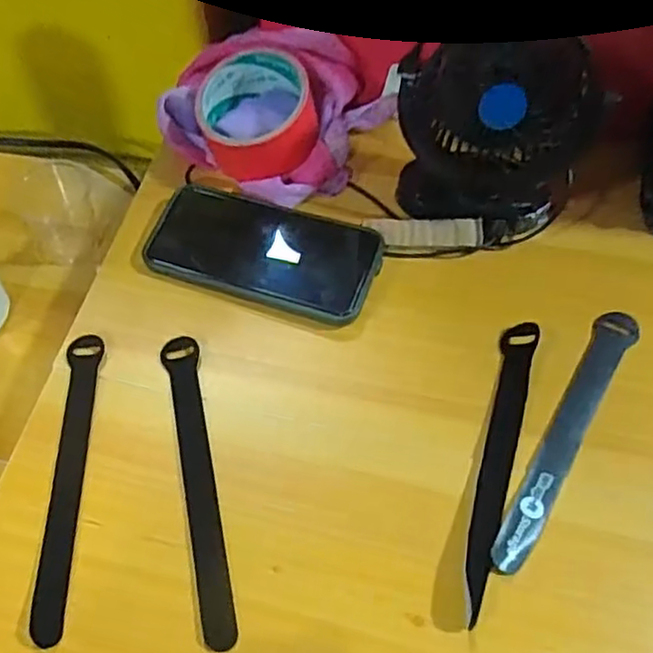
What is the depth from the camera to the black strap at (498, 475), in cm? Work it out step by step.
Opposite edges: (529, 321), (468, 627)
Real size across the view ≈ 18.2 cm
Size in the image = sqrt((529 - 468)^2 + (627 - 321)^2) = 312 px
Focal length ≈ 650 px
Distance = focal length * real size / size in the image = 650 * 18.2 / 312 = 37.9 cm
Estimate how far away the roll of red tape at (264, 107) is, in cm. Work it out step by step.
Opposite edges: (258, 47), (258, 181)
Real size across the view ≈ 10.1 cm
Size in the image = 181 - 47 = 134 px
Distance = focal length * real size / size in the image = 650 * 10.1 / 134 = 49.0 cm
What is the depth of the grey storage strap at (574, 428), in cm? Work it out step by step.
Opposite edges: (625, 313), (496, 572)
Real size across the view ≈ 17.5 cm
Size in the image = sqrt((625 - 496)^2 + (572 - 313)^2) = 289 px
Distance = focal length * real size / size in the image = 650 * 17.5 / 289 = 39.4 cm
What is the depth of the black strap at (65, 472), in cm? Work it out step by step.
Opposite edges: (89, 335), (42, 649)
Real size across the view ≈ 19.4 cm
Size in the image = sqrt((89 - 42)^2 + (649 - 335)^2) = 317 px
Distance = focal length * real size / size in the image = 650 * 19.4 / 317 = 39.8 cm
